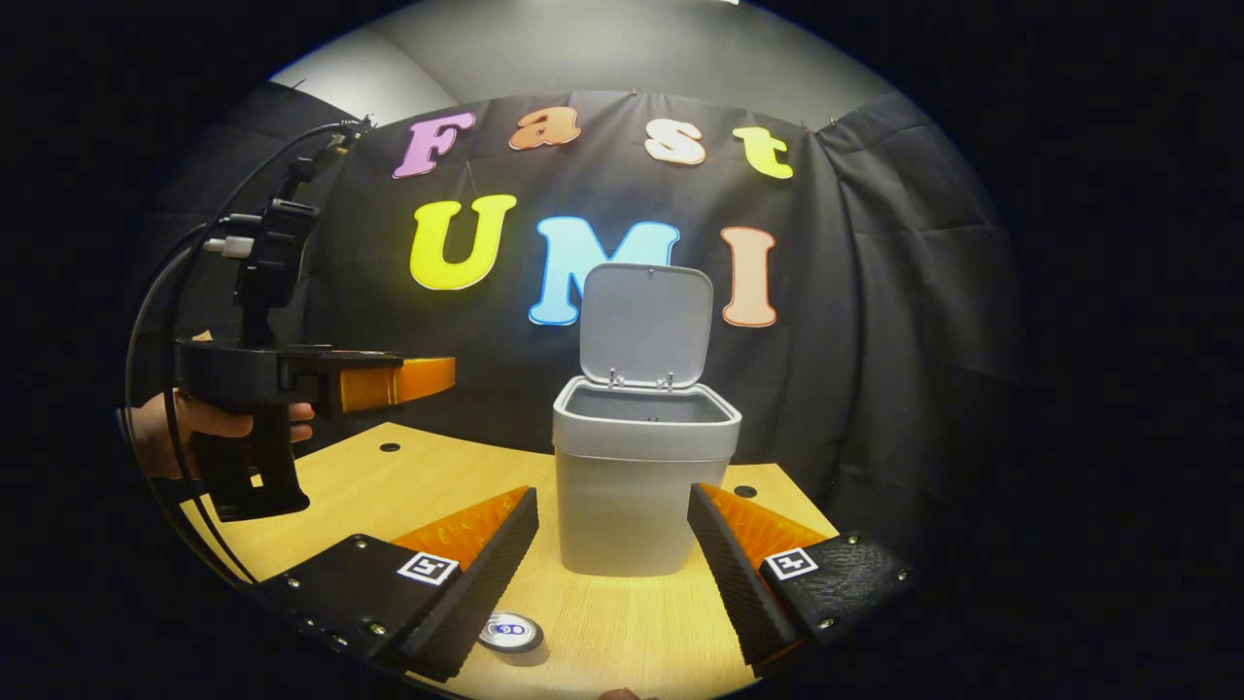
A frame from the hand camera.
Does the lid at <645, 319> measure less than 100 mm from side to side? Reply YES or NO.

NO

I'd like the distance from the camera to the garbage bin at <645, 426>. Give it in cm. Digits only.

27.2

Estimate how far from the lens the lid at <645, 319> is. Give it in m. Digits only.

0.447

